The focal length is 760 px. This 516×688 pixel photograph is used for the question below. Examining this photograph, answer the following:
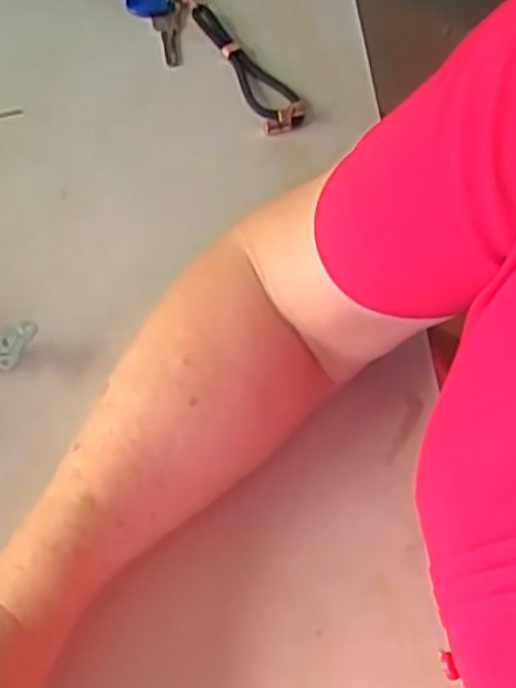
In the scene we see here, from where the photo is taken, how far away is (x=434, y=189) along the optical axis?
0.321 meters

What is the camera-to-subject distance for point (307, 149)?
1.823ft

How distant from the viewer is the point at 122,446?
0.350 meters

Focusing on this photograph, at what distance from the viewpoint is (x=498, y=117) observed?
0.288 m

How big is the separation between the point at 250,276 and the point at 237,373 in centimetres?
5.2

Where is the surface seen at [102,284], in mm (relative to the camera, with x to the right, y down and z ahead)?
(-99, -36, 483)

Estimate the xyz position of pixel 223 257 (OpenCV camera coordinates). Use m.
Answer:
(-0.019, -0.043, 0.402)

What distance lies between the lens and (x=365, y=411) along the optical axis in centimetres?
44.3

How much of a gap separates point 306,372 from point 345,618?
12.8 cm

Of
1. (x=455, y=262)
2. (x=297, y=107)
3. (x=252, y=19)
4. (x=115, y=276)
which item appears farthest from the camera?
(x=252, y=19)

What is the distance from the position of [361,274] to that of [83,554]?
0.176 metres

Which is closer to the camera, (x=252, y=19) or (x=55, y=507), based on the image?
(x=55, y=507)

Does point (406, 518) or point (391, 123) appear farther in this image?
point (406, 518)

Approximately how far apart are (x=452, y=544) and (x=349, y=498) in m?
0.116

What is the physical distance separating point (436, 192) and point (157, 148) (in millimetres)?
269

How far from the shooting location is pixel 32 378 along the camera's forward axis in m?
0.439

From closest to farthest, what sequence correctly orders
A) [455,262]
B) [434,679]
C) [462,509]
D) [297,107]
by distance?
[462,509] < [455,262] < [434,679] < [297,107]

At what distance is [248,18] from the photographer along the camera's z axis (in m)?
0.631

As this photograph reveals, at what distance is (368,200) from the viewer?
349 millimetres

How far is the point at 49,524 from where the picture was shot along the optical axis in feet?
1.080

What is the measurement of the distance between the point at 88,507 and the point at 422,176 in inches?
7.79

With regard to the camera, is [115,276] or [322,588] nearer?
[322,588]

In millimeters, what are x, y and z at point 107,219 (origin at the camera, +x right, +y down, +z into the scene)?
(-99, -79, 504)
